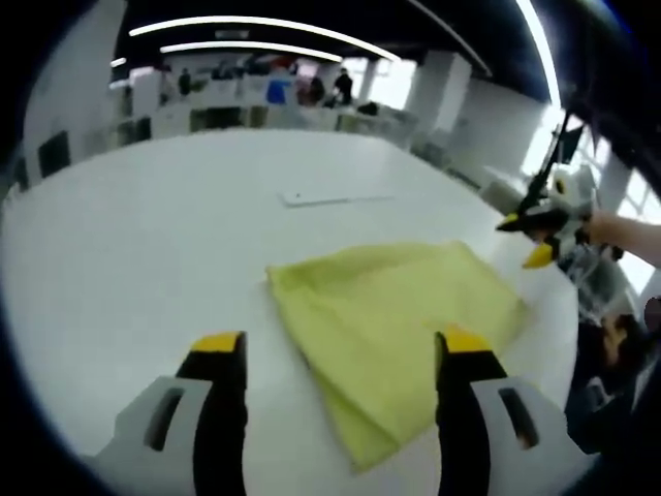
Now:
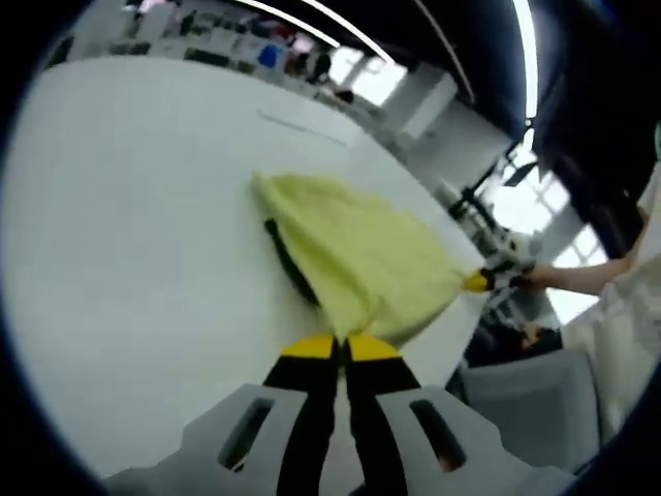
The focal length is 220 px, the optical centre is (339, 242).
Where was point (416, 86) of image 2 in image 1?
[431, 77]
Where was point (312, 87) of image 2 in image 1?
[332, 110]
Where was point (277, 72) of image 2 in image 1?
[290, 108]
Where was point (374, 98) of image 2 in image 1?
[395, 103]
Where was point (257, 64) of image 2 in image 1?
[268, 104]
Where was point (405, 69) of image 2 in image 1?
[414, 63]
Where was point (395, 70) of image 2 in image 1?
[404, 67]
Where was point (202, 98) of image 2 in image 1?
[201, 205]
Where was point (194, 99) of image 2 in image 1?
[190, 213]
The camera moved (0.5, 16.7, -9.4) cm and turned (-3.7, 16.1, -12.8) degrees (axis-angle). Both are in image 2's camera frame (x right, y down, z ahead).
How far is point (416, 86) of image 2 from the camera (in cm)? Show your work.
Match in image 1: (431, 77)
Lens distortion: too large to triangulate
Estimated depth ≈ 352.5 cm
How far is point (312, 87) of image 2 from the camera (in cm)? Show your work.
Match in image 1: (332, 110)
Lens distortion: too large to triangulate
Estimated depth ≈ 205.4 cm
